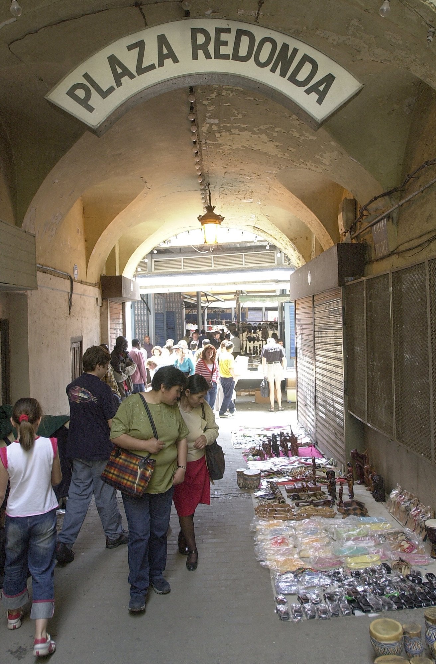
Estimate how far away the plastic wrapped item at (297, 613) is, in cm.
316.0
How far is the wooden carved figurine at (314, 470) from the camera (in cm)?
580.1
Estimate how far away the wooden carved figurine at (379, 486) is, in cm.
513.7
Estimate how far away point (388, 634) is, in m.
2.62
